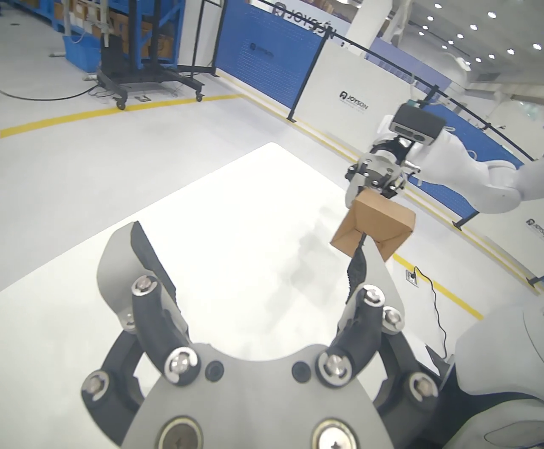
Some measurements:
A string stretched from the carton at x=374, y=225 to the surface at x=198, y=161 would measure 5.2 feet.
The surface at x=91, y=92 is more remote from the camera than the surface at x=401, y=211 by 4.7 feet.
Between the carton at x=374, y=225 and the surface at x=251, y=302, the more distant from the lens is the surface at x=251, y=302.
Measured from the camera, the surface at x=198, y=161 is 5.3 feet away.
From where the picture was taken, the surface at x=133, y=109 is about 5.8 feet away.
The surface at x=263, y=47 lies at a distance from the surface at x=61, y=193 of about 10.5 feet.
